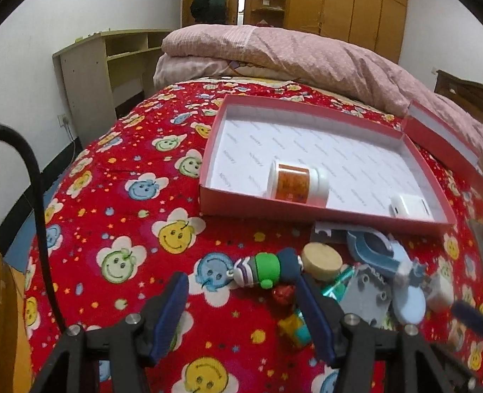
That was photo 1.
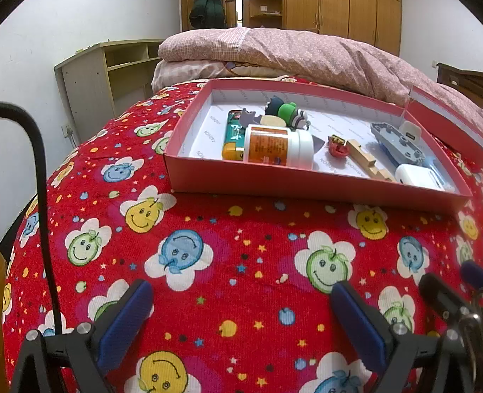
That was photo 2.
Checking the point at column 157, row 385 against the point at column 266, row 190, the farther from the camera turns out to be the point at column 266, row 190.
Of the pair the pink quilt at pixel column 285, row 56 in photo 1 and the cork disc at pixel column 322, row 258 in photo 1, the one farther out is the pink quilt.
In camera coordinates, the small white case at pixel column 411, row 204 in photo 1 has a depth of 7 inches.
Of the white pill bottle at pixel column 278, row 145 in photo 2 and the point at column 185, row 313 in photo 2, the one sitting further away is the white pill bottle at pixel column 278, row 145 in photo 2.
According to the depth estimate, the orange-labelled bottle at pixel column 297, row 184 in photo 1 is 6 inches from the camera.
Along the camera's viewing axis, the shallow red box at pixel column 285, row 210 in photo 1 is 6 inches out.
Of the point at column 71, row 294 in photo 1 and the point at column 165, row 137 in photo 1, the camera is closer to the point at column 71, row 294 in photo 1.
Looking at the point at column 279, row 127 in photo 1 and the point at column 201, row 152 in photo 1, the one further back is the point at column 279, row 127 in photo 1.
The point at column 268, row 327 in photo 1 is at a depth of 5 inches.
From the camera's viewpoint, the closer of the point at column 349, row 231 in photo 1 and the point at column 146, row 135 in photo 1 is the point at column 349, row 231 in photo 1.
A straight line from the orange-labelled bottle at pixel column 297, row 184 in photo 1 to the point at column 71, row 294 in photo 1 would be 7 inches long.
